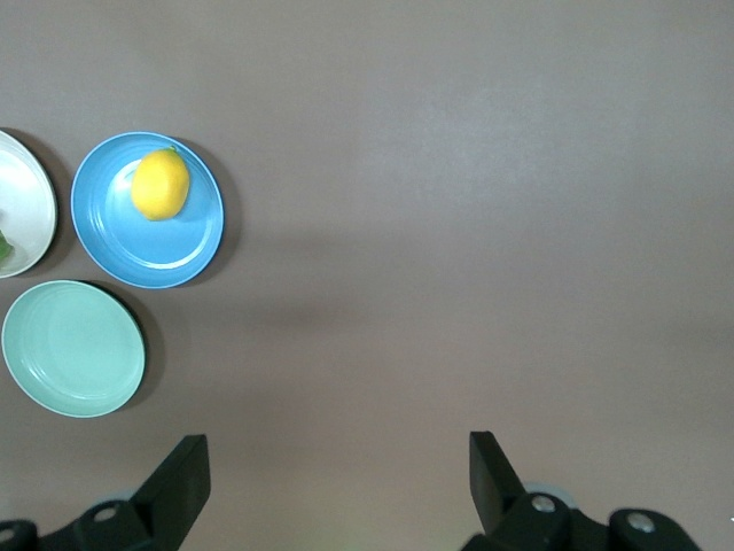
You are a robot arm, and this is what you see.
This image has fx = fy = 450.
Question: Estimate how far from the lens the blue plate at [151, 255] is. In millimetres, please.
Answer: 589 millimetres

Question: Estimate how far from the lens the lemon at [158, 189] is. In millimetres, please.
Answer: 513 millimetres

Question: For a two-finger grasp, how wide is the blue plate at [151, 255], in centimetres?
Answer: 20 centimetres

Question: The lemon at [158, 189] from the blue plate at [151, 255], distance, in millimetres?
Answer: 114 millimetres

